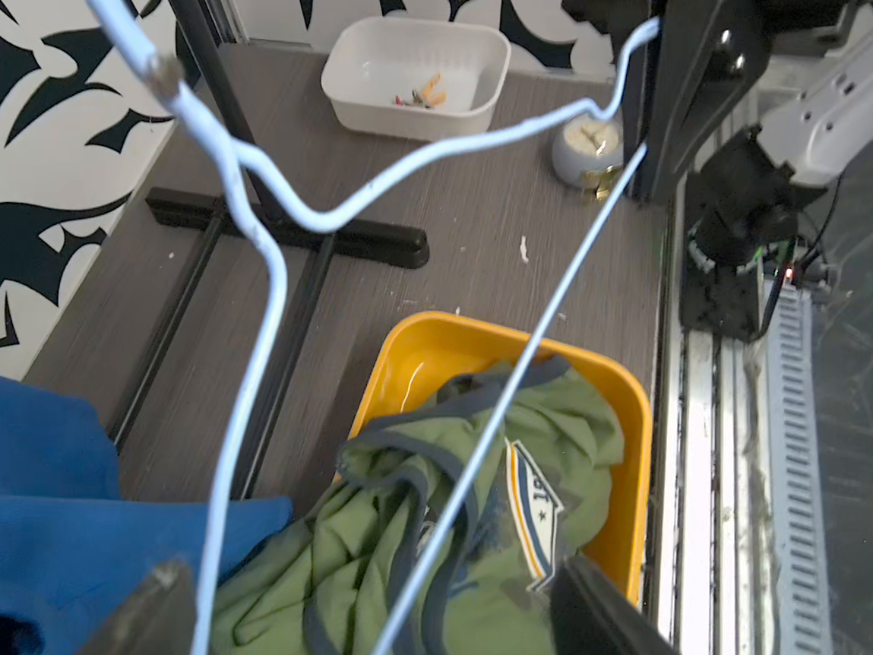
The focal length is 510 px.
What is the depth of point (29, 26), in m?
0.581
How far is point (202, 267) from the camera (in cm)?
63.0
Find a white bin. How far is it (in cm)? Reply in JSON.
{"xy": [409, 120], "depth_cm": 67.4}
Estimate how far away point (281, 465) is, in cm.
53.3
